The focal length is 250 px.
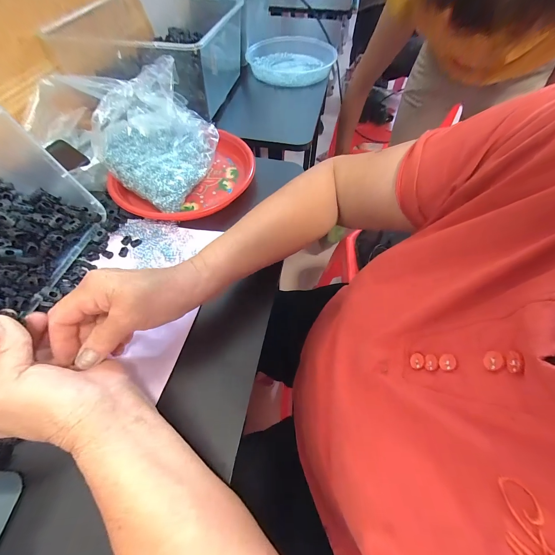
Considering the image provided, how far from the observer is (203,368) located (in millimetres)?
295

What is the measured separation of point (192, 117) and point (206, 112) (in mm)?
118

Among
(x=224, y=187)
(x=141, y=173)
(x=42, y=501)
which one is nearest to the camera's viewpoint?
(x=42, y=501)

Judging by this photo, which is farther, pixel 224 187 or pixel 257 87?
pixel 257 87

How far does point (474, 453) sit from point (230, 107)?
85.6cm

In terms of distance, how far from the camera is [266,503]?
0.38 m

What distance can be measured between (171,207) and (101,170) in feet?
0.49

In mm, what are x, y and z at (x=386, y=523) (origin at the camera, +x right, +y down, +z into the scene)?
(71, 159, 164)

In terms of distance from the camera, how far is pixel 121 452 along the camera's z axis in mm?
179

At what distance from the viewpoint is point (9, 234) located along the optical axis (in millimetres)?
310

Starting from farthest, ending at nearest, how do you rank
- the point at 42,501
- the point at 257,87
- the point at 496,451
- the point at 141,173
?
the point at 257,87 → the point at 141,173 → the point at 42,501 → the point at 496,451

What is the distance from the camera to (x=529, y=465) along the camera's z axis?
0.12m

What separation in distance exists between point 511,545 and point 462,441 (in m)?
0.04

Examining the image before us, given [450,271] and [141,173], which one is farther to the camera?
[141,173]

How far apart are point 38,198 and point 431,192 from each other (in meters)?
0.48

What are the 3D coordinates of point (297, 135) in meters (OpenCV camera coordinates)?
(0.071, -0.505, 0.905)

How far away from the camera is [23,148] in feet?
0.99

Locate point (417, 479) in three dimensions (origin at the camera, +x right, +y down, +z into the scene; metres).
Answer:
(0.087, 0.125, 0.158)

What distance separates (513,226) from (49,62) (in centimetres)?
74.9

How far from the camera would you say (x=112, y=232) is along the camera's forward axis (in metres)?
0.38

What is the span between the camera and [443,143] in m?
0.22

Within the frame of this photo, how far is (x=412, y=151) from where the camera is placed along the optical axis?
24.5cm
